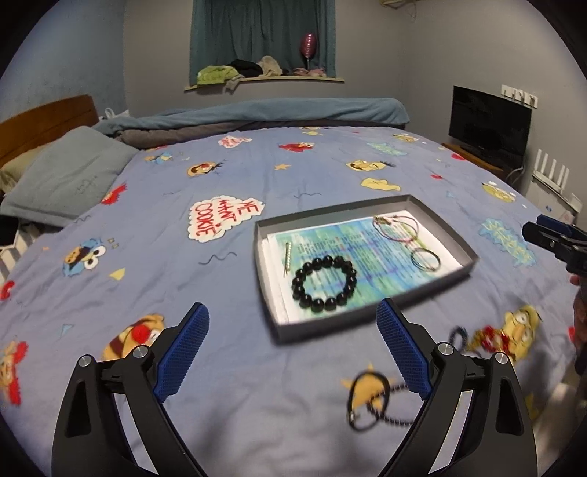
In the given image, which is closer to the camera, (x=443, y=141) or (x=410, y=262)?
(x=410, y=262)

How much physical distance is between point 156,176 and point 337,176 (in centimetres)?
55.1

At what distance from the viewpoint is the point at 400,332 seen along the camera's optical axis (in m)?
0.082

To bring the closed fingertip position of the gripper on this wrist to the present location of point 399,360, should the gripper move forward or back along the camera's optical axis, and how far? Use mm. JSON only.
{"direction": "back", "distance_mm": 50}

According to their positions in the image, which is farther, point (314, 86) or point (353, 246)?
point (314, 86)

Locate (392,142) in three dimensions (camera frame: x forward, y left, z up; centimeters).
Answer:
(83.5, -42.3, 42.7)

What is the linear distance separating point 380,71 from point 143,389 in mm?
2856

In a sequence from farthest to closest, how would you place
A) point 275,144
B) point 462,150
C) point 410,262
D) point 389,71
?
1. point 389,71
2. point 462,150
3. point 275,144
4. point 410,262

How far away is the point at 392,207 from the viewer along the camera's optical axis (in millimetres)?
392

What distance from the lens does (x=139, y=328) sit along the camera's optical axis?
213 mm

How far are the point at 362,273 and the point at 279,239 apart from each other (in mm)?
141

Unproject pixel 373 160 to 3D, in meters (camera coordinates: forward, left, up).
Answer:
(0.652, -0.253, 0.260)

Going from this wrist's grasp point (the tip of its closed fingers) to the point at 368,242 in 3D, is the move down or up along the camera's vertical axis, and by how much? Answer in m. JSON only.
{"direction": "up", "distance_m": 0.035}

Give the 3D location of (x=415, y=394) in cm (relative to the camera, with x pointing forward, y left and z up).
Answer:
(16.3, -12.2, -15.2)

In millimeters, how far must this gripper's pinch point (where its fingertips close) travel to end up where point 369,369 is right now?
132

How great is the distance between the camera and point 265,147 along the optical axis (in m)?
0.778

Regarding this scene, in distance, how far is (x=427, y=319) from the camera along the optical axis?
0.727 ft

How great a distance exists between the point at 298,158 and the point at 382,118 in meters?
0.806

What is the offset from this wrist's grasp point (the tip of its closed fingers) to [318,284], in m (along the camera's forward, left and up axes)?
(0.152, -0.032, -0.019)

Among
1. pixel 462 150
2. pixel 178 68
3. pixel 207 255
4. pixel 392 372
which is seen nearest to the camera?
pixel 392 372

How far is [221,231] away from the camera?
376 mm

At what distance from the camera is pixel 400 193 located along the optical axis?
0.468m

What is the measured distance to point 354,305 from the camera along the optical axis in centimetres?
25.3

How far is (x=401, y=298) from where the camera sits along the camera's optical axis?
22.6 cm

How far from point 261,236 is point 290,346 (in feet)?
0.614

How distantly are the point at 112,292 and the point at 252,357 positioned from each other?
24.6 centimetres

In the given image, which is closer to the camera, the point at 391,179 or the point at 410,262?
the point at 410,262
